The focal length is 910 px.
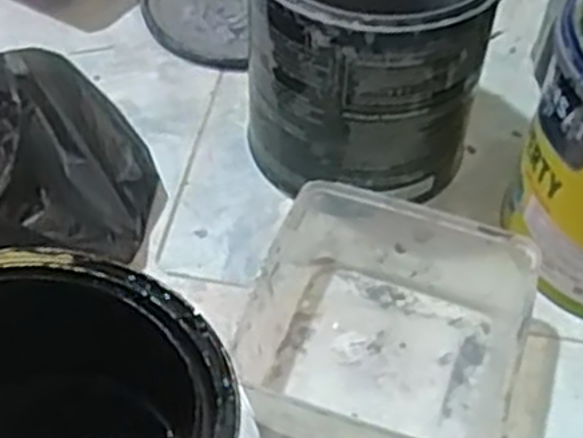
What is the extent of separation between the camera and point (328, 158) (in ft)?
2.12

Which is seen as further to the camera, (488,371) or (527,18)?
(527,18)

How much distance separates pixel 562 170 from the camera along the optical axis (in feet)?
1.91

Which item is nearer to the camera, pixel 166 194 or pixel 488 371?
pixel 488 371

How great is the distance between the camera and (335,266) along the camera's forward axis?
66.1cm

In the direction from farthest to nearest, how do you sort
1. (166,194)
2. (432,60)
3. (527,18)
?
1. (527,18)
2. (166,194)
3. (432,60)

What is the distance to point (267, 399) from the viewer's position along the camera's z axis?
538mm

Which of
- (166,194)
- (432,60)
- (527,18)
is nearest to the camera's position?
(432,60)

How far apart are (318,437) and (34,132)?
11.53 inches

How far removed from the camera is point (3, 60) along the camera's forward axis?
2.142ft

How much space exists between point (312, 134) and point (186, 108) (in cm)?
16.5

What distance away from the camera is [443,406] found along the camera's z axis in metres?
0.59

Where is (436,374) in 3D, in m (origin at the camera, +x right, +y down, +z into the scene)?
(0.098, 0.104, 0.606)

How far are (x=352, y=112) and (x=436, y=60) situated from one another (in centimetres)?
6.7

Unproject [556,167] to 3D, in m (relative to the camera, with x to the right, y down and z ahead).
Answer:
(0.173, -0.033, 0.585)

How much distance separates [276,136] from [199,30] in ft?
0.63

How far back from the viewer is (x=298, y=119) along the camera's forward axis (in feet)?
2.09

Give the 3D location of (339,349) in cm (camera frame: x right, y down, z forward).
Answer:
(3.3, 8.8, 61.5)

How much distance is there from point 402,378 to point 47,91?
323 millimetres

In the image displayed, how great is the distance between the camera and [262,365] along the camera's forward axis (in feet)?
1.93

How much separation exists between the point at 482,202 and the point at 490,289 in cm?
12.1

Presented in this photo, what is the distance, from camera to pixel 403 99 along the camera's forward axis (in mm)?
603

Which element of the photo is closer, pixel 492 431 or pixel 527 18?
pixel 492 431
